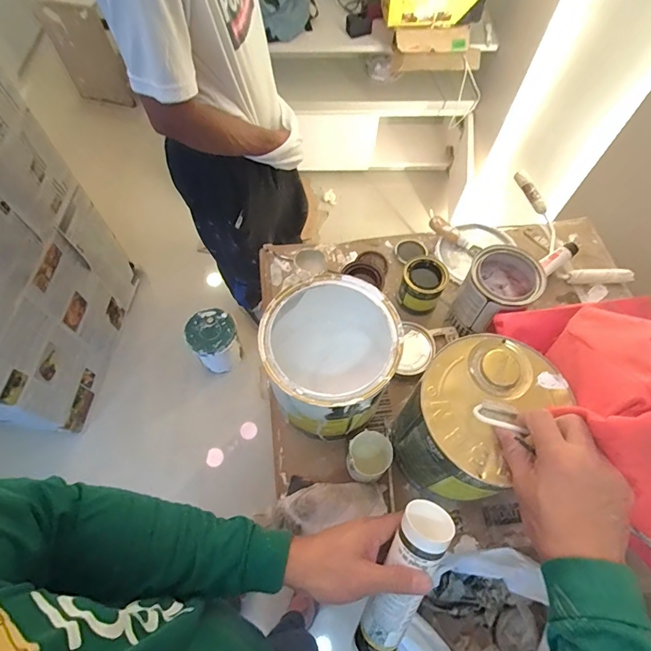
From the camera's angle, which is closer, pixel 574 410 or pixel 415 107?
pixel 574 410

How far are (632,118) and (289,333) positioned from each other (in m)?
0.89

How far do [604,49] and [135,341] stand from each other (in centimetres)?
174.0

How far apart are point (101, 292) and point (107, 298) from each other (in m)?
0.04

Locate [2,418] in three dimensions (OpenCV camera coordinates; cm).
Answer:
(-104.1, 30.0, 132.2)

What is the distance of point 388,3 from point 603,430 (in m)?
1.49

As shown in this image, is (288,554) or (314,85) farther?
(314,85)

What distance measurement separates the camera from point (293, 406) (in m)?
0.49

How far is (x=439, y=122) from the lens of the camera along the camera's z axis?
1876mm

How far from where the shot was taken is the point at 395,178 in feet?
6.67

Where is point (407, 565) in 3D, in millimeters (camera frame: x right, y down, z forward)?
(80, 233, 397)

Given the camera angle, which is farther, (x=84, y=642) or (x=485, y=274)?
(x=485, y=274)

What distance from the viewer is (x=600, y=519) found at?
0.34 metres

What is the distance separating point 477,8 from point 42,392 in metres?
1.83

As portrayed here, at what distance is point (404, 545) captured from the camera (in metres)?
0.40

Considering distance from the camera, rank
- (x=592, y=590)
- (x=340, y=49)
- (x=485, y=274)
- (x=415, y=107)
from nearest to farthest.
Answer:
(x=592, y=590) < (x=485, y=274) < (x=340, y=49) < (x=415, y=107)

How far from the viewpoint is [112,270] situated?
1525mm

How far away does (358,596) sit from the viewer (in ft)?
1.26

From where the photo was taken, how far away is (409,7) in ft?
4.25

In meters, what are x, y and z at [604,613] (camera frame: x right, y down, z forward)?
(0.201, 0.207, 0.294)

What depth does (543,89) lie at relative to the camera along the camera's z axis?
1.30 metres

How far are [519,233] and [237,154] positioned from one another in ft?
1.90

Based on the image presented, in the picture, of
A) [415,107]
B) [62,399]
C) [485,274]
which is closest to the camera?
[485,274]
